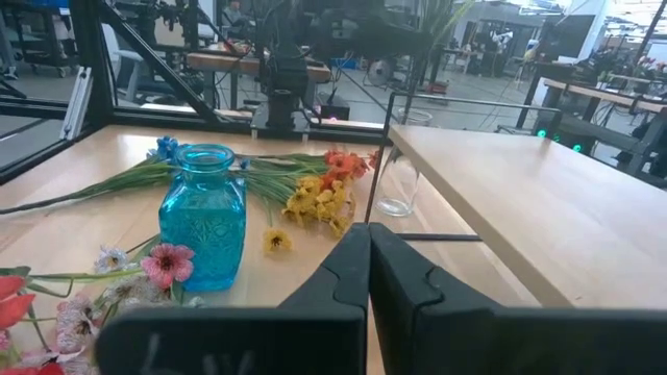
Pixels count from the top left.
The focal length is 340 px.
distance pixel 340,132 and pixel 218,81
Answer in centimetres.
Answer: Close to 144.8 cm.
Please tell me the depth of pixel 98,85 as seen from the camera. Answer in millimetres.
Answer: I'd estimate 645 mm.
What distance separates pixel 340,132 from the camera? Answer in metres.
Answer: It's about 0.752 m away.
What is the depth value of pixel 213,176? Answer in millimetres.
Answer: 271 mm or so.
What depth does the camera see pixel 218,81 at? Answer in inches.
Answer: Close to 76.3 in.
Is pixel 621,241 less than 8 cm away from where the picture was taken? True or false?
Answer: false
